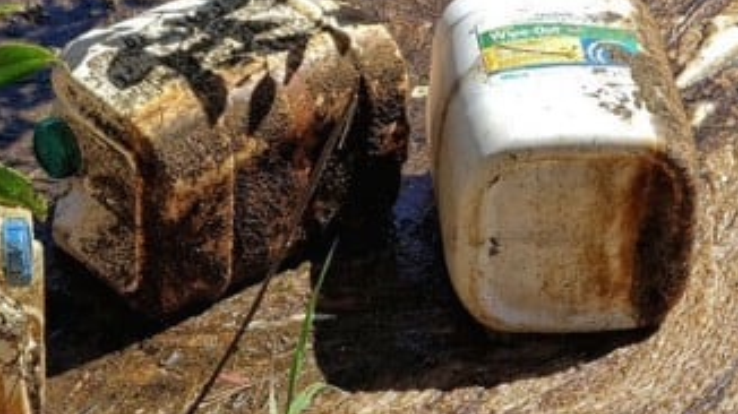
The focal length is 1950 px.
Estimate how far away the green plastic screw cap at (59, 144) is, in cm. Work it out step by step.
Endpoints: (57, 117), (57, 180)
Real size ≈ 12.4 cm
Apparent size = 180 - 117 = 63 px
Distance from the camera = focal length * real size / apparent size = 1950 * 12.4 / 63 = 383.8 cm
